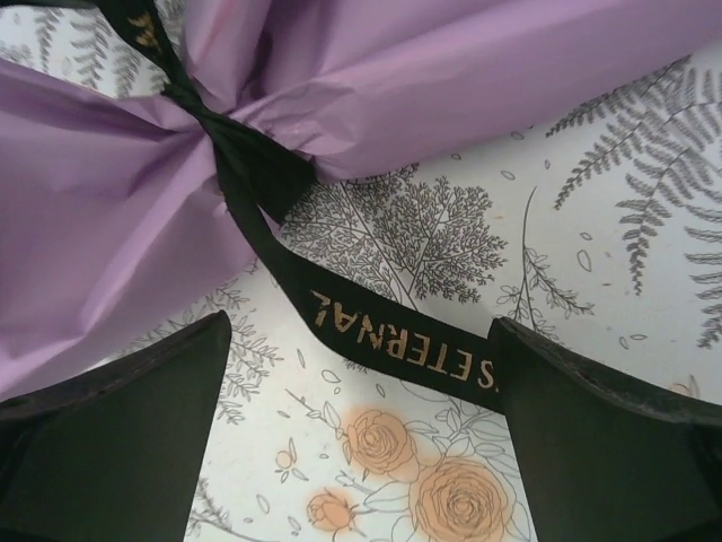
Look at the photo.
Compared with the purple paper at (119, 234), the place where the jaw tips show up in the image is lower.
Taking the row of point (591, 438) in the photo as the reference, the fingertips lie above it.
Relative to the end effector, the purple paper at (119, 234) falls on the left.
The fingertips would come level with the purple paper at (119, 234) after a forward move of 2.5 cm.
